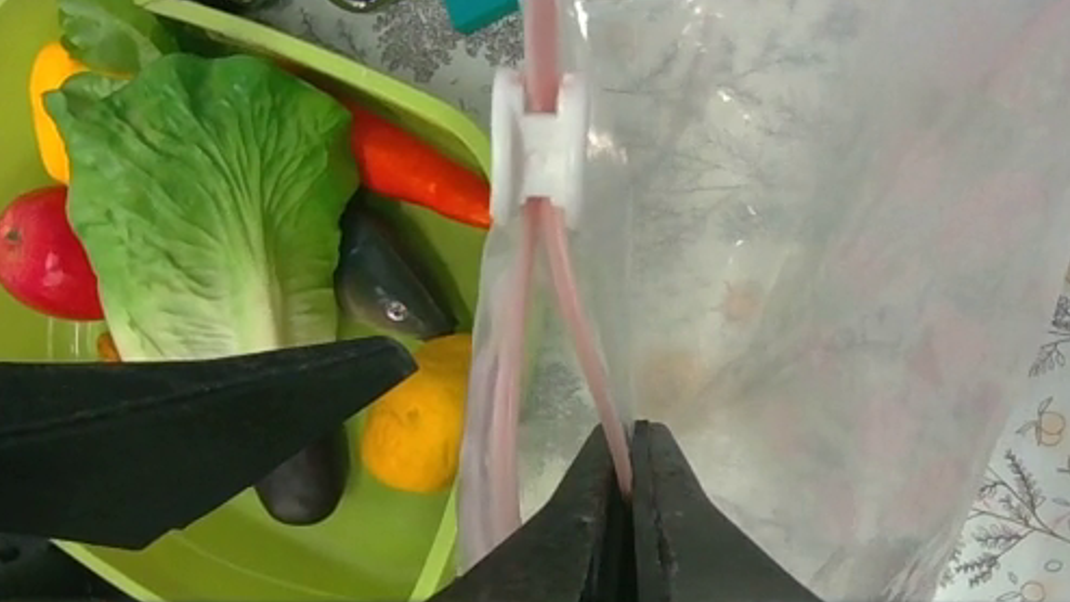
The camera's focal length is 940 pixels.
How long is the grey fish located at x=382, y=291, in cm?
6

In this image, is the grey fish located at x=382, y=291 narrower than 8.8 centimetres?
yes

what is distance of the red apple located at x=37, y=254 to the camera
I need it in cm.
48

